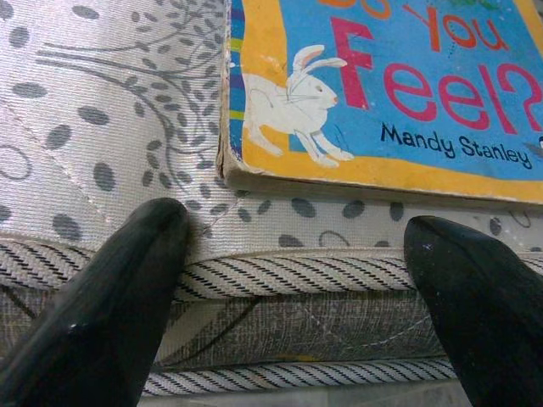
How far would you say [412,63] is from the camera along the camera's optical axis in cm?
13.9

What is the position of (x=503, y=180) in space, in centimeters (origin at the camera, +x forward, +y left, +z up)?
(12.6, -8.4, 0.8)

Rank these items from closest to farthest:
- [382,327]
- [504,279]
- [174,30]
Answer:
[504,279] → [382,327] → [174,30]

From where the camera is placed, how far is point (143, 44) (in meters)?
0.123

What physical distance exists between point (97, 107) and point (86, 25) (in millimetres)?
36

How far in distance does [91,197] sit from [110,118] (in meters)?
0.027

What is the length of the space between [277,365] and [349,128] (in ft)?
0.273

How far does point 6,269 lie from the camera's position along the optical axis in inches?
3.10

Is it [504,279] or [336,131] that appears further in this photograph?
[336,131]

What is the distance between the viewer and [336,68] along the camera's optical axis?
125mm

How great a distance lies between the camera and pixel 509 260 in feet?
0.226

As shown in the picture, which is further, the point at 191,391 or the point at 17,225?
the point at 191,391

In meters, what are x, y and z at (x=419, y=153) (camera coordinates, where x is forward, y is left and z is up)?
(0.120, -0.050, 0.017)

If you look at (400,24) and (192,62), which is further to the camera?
(400,24)

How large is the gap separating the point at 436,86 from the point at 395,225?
6.4 centimetres

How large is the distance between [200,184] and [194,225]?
1.4 centimetres

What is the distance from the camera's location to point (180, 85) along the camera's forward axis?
0.395ft

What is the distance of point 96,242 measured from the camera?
9.1 cm

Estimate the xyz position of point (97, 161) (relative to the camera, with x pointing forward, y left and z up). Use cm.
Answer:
(9.8, 5.1, 1.2)

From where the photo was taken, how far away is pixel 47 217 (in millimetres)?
90

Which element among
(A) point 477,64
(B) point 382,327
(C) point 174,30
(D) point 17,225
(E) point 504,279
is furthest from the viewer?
(A) point 477,64

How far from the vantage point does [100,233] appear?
92mm
